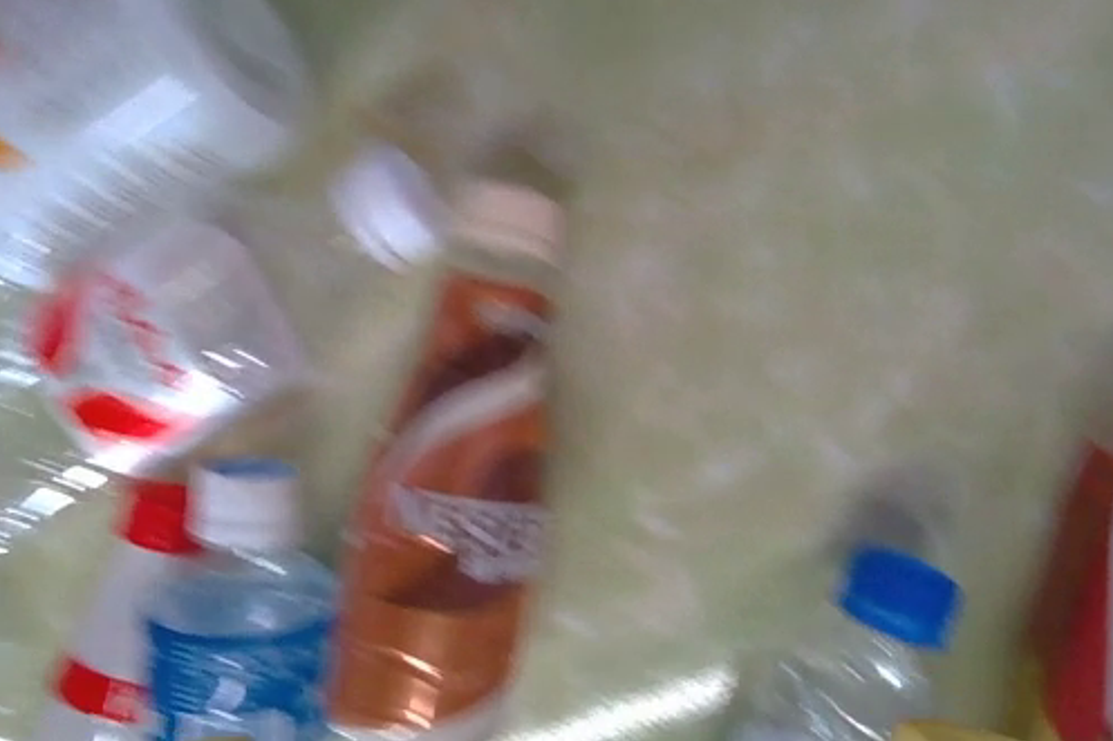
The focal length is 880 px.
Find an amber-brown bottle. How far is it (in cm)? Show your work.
Pixel: (449, 518)
Opposite edges: (377, 451), (541, 473)
Size in pixels = sqrt((541 - 377)^2 + (473 - 451)^2) = 165 px
Physical size: about 4.7 cm
Depth = focal length * physical size / size in pixels = 880 * 4.7 / 165 = 25.1 cm
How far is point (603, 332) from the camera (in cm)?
27.7
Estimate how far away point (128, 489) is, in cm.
29.8
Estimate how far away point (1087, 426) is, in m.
0.251
